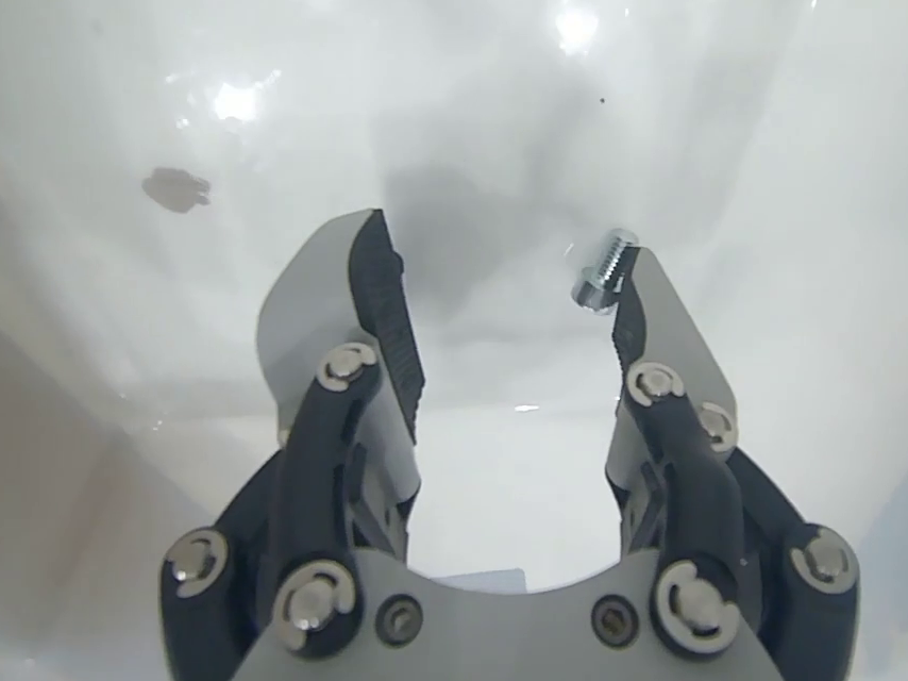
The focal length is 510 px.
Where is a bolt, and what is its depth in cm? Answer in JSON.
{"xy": [599, 281], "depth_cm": 14.5}
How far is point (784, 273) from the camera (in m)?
0.151
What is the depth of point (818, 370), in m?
0.182
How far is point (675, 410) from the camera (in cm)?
8.7
